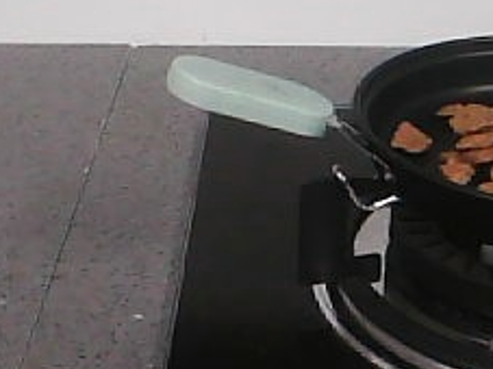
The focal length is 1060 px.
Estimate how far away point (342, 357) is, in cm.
43.3
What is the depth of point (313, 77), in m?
0.68
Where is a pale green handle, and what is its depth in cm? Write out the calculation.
Position in the image: (220, 87)
Edges: (168, 73), (333, 118)
Span in pixels = √((333 − 168)² + (118 − 73)²) = 171 px
Actual span ≈ 6.5 cm
Depth = focal length × actual span ÷ span in pixels = 1060 × 6.5 ÷ 171 = 40.3 cm
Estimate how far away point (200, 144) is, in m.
0.60
